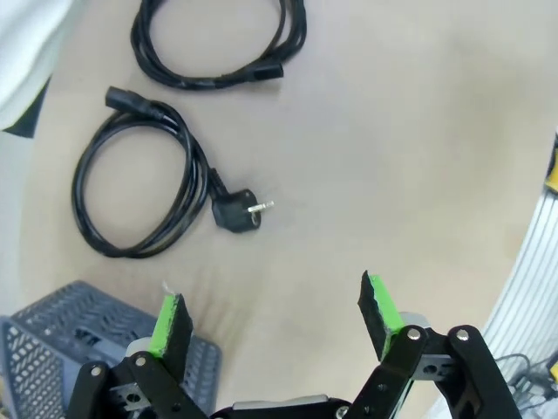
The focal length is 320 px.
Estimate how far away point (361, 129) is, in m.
0.289
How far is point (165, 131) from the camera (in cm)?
28.7
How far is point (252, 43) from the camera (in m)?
0.273
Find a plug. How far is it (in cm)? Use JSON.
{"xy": [237, 211], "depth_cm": 27.1}
